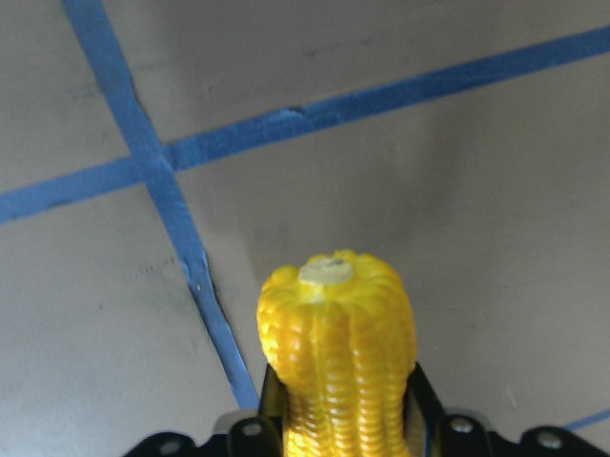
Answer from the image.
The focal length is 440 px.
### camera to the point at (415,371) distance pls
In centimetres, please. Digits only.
14.4

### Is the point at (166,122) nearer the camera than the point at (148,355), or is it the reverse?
point at (166,122)

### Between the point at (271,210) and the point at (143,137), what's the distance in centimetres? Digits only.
5.1

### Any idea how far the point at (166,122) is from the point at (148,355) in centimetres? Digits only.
9.9

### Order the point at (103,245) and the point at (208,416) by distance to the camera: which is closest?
point at (103,245)

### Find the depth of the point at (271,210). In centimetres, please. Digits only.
16.5

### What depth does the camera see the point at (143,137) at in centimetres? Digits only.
14.3

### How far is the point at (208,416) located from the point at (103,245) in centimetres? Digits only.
10.0

